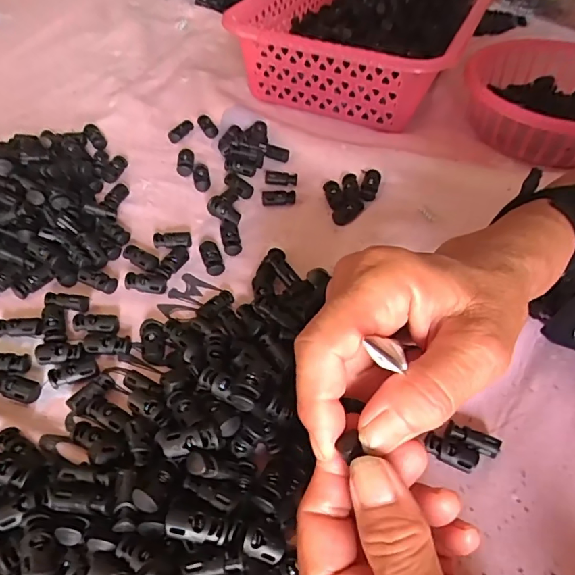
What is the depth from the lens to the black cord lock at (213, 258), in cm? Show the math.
Edge pixels: (204, 240), (219, 275)
Real span across the view ~ 2.8 cm
Apparent span = sqrt((219 - 204)**2 + (275 - 240)**2) = 38 px
Focal length ~ 460 px
Distance = focal length * real span / apparent span = 460 * 2.8 / 38 = 33.9 cm
